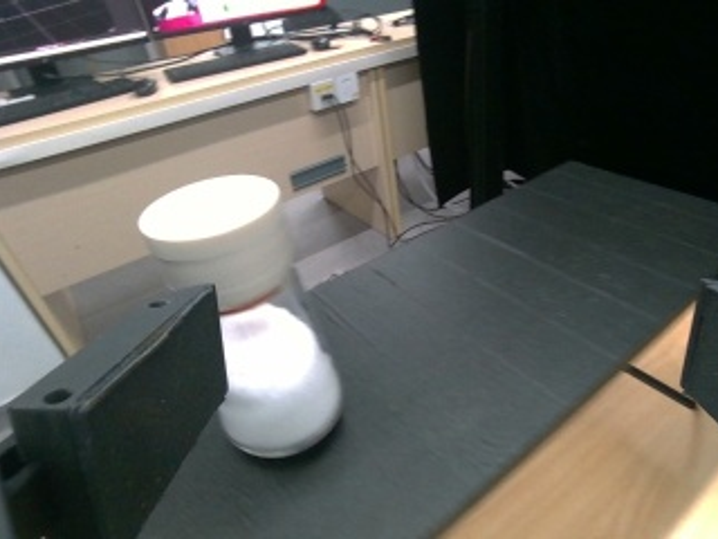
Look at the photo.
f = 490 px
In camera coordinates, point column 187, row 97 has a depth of 136 centimetres.
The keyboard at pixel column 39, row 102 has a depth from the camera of 149 centimetres.
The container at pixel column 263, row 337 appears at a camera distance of 22 centimetres.
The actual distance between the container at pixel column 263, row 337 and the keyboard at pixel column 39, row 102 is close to 163 centimetres.
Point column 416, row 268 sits 38 centimetres from the camera.
